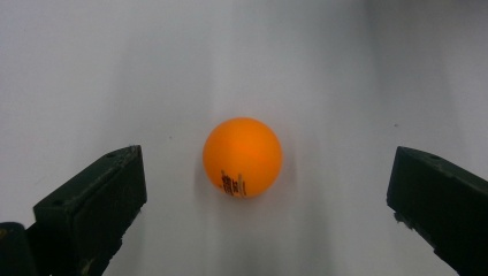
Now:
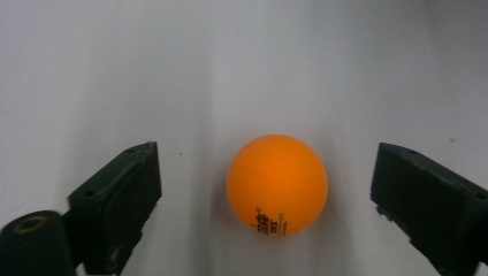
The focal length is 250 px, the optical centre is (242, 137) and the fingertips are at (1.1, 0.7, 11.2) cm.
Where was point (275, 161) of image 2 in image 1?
[236, 134]
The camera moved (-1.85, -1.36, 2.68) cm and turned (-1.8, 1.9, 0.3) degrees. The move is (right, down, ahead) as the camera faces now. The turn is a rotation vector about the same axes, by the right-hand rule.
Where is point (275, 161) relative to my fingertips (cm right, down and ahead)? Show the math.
Match in image 1: (236, 134)
Lens distortion: small
Without the rotation = (236, 134) rotated by (1.8, -1.9, -0.3) degrees = (228, 126)
Shift in x = 228 - 275 = -47 px
Pixels from centre = 228 - 242 = -14 px
Depth = (focal length * move right - pixels from centre * move ahead) / shift = (250 * (-1.85) - (-14) * 2.68) / (-47) = (-462.5 - (-37.52)) / (-47) = -424.98 / (-47) = 9.0 cm
Right of the camera = (x - centre x) * depth / focal length = (275 - 242) * 9.0 / 250 = 1.2 cm
Down from the camera = (y - centre y) * depth / focal length = (161 - 137) * 9.0 / 250 = 0.9 cm
From the fingertips = (right, down, depth) - fingertips = (1.2, 0.9, 9.0) - (1.1, 0.7, 11.2) = (0.1, 0.2, -2.2) cm
Would closing now pinch that exact spot? yes
